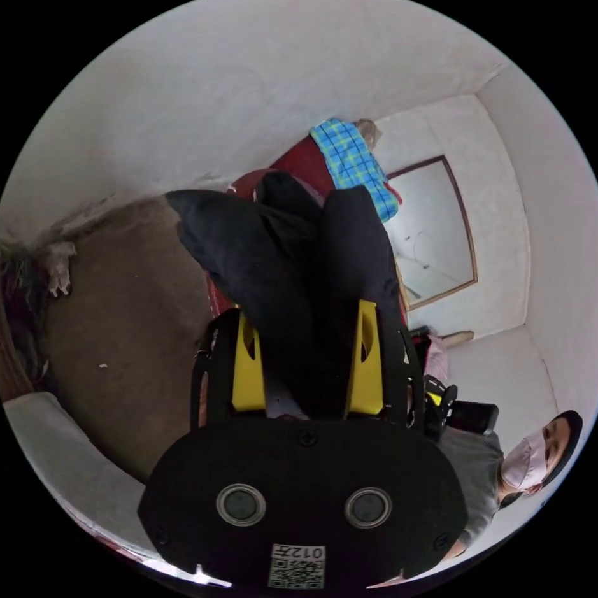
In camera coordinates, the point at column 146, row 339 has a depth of 75 centimetres.
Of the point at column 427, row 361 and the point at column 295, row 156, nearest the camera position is the point at column 295, row 156.
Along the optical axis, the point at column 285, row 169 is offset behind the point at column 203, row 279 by 38 centimetres.
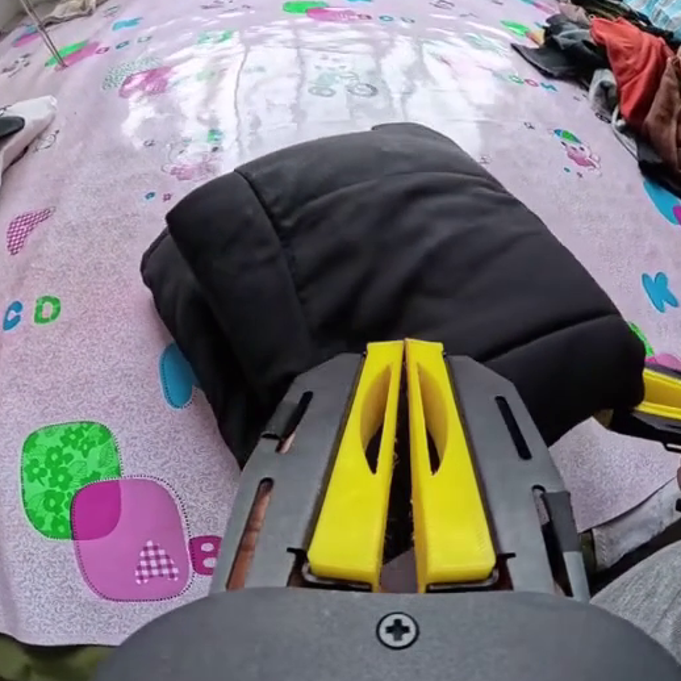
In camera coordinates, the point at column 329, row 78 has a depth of 61 centimetres.
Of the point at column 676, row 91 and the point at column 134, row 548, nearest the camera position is the point at column 134, row 548.
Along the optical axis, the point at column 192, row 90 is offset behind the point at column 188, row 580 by 29 centimetres.
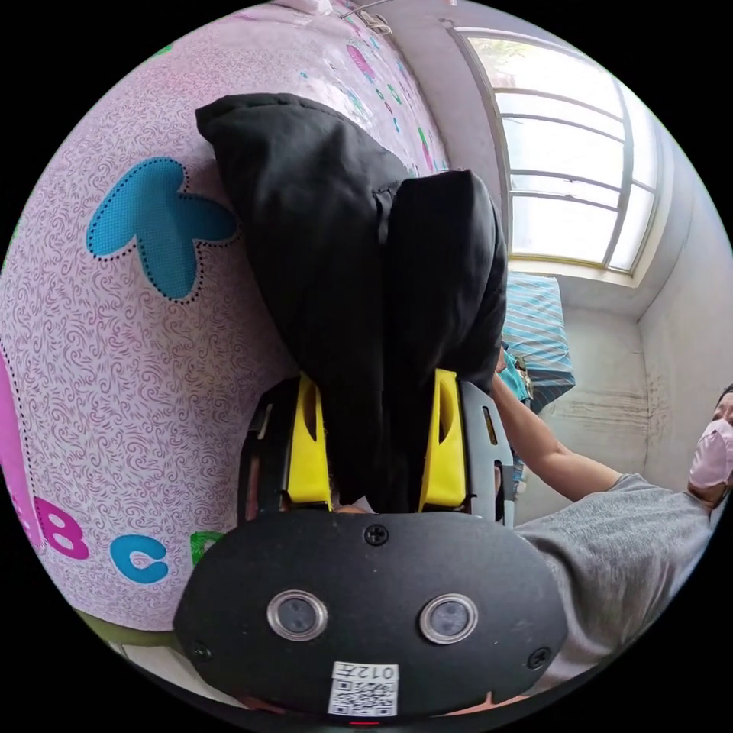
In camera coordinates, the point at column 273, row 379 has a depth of 17 centimetres.
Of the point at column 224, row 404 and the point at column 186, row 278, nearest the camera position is the point at column 186, row 278.
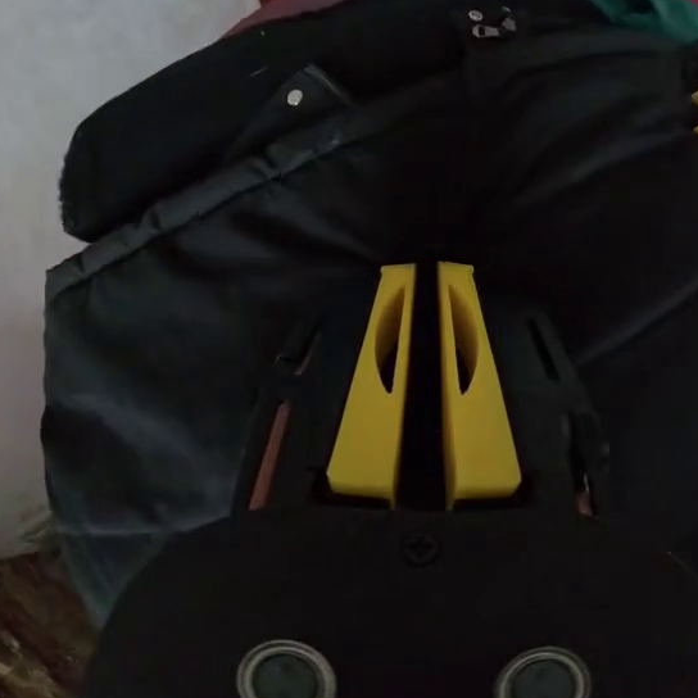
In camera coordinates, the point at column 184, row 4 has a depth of 81 centimetres.
